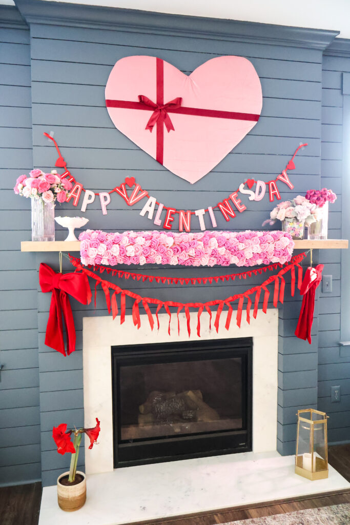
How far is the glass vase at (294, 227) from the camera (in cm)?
212.9
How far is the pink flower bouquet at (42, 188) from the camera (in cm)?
185.4
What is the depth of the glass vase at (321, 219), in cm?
219.7
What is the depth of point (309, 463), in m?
2.160
